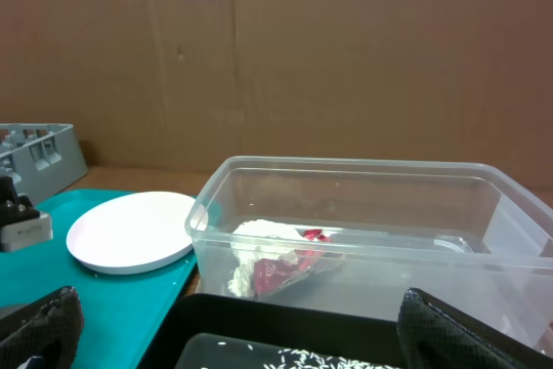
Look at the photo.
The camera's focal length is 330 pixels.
lateral correction for the teal tray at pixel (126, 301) ... Left.
finger-to-white plate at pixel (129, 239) gap ... 38.4 centimeters.
gripper approach offset of the teal tray ... 19.5 centimeters.
